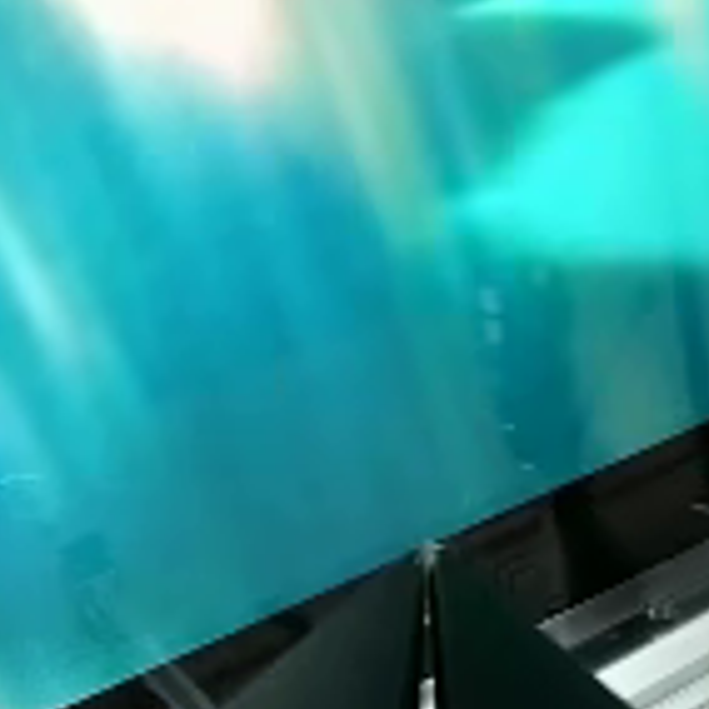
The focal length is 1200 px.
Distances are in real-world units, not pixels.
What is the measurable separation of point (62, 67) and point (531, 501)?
0.628ft

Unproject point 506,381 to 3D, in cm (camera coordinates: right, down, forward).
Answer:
(4.7, 0.8, 36.9)

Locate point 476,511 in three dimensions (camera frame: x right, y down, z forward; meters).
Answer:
(0.038, 0.049, 0.370)

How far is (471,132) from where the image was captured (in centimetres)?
35.8

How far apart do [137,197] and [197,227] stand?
0.018 m

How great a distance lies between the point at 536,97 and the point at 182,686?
0.202 m

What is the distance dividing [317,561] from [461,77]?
14.8cm

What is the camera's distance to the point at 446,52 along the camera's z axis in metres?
0.353

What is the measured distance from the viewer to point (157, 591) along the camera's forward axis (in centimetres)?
32.6

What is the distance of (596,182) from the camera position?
0.378 m

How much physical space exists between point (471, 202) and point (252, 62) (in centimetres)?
7.7

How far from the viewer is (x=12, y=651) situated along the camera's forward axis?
311mm

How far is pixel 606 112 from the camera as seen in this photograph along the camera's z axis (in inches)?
14.88

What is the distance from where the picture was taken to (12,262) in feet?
1.001

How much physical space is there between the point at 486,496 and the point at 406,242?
0.274 feet

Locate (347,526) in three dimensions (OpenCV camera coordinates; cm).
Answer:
(-0.2, 5.0, 34.9)

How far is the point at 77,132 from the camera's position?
31.0 centimetres

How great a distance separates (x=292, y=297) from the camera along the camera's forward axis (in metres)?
0.337
